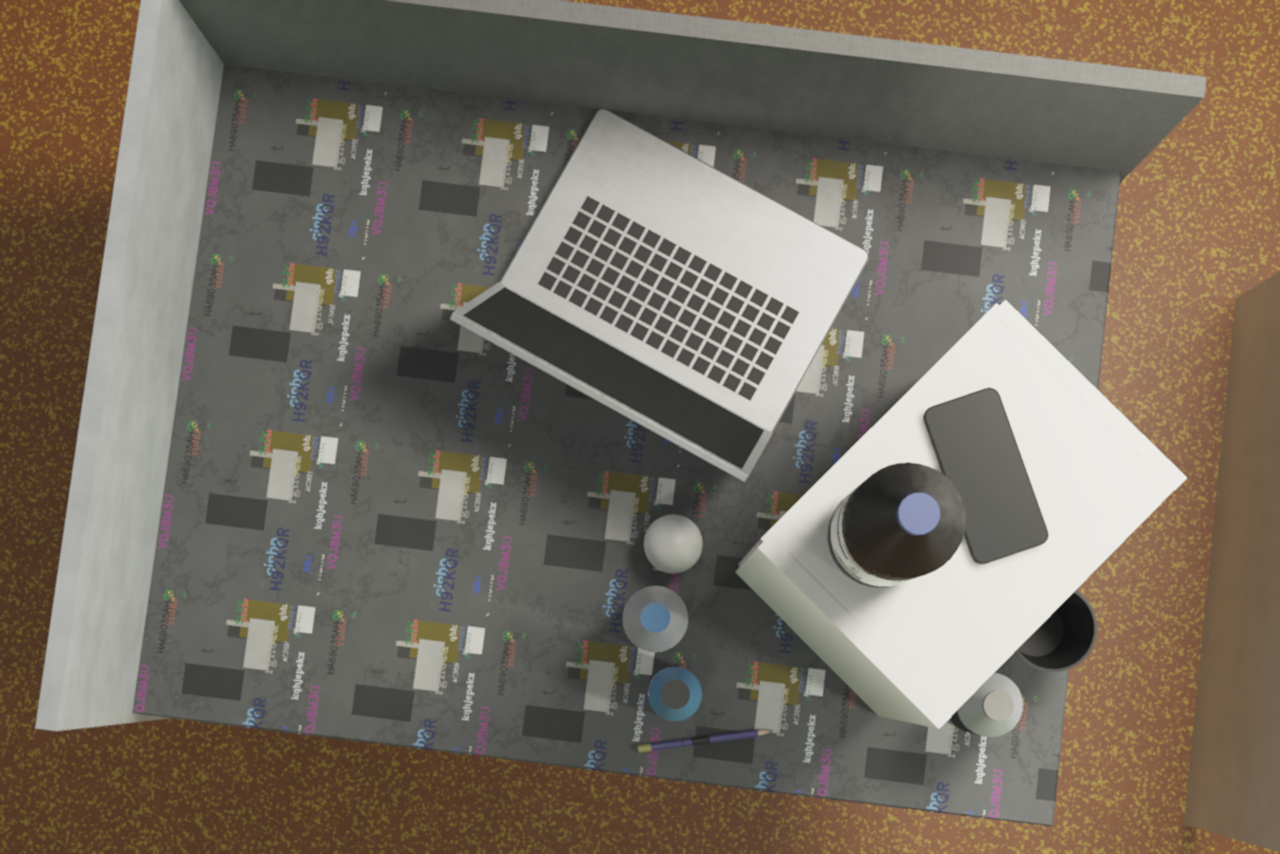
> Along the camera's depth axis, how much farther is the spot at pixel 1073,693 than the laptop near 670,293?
~0.77 meters
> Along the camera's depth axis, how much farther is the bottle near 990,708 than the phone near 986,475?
~0.34 meters
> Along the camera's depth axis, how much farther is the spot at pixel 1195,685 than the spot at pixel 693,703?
~0.90 meters
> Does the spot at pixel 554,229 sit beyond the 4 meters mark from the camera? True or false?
false
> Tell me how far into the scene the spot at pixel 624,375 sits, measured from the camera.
~2.54 meters
